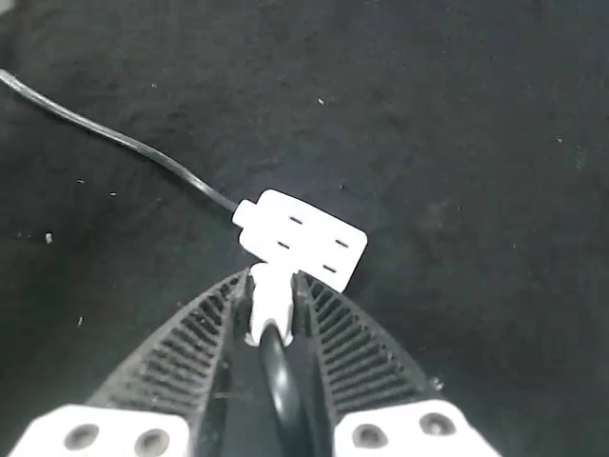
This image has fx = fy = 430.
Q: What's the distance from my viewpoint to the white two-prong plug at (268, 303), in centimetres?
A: approx. 12.2 cm
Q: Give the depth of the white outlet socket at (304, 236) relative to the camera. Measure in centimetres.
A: approx. 18.0 cm
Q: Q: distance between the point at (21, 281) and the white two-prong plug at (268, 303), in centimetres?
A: approx. 12.6 cm
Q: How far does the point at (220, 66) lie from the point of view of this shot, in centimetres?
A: approx. 21.0 cm
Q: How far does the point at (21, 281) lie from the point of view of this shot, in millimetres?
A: approx. 185 mm
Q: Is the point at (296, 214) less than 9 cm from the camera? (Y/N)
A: N
